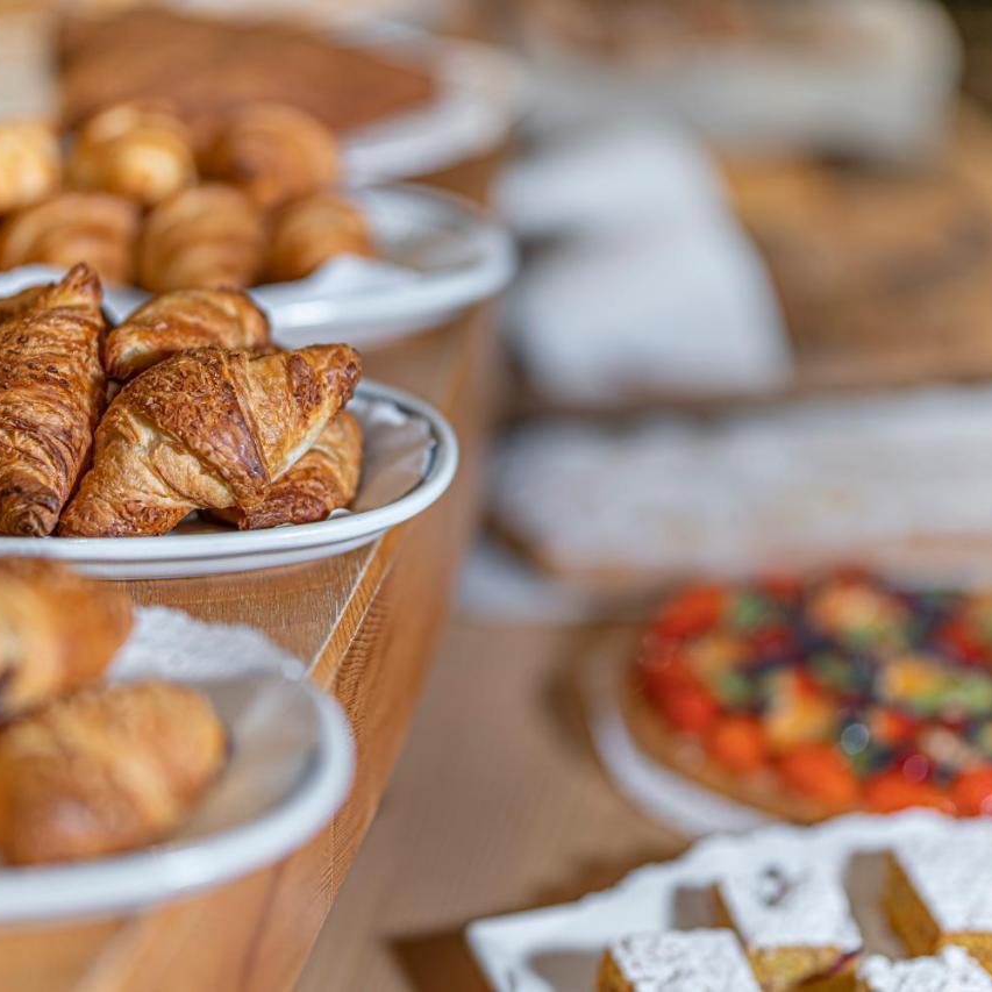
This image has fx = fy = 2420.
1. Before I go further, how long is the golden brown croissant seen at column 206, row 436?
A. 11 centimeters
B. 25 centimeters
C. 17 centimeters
A
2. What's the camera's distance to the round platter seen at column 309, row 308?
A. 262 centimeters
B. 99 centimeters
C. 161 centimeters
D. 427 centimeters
B
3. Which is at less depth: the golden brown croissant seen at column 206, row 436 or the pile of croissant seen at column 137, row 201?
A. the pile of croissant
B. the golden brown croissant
B
